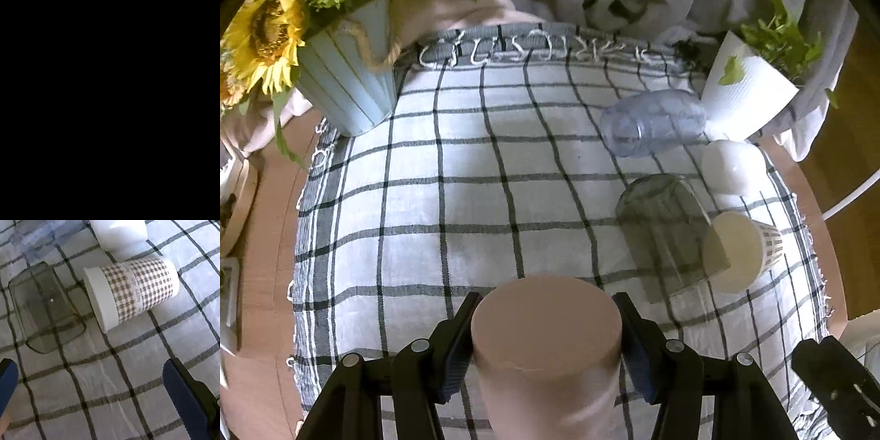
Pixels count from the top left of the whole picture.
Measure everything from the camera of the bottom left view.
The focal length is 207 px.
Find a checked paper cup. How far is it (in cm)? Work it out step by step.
Position in the image: (133, 288)
Opposite edges: (123, 262), (144, 312)
Apparent size = √((144 - 123)² + (312 - 262)²) = 54 px
Real size ≈ 5.5 cm
Distance = focal length · real size / apparent size = 207 · 5.5 / 54 = 21.1 cm
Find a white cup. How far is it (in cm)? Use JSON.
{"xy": [118, 226], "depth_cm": 24.3}
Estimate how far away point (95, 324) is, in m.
0.247
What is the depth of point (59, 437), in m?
0.195
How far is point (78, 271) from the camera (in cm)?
28.9
